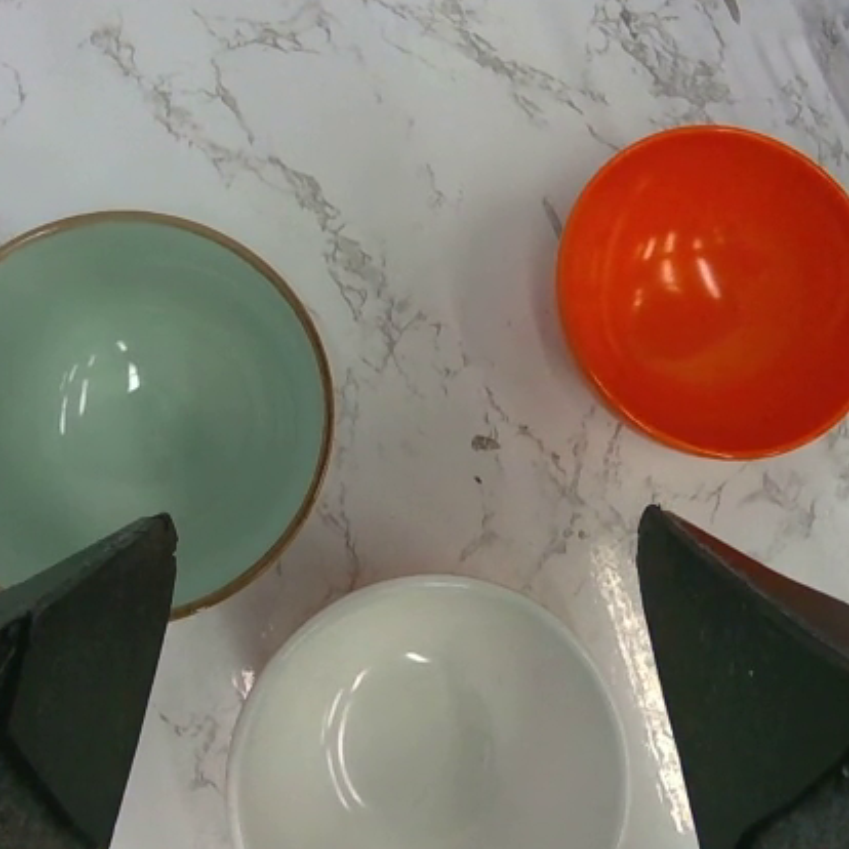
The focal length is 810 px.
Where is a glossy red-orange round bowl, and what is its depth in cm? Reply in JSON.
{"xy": [722, 296], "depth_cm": 29.3}
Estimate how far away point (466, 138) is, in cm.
31.9
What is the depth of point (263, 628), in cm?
28.3
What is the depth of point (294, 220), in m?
0.306
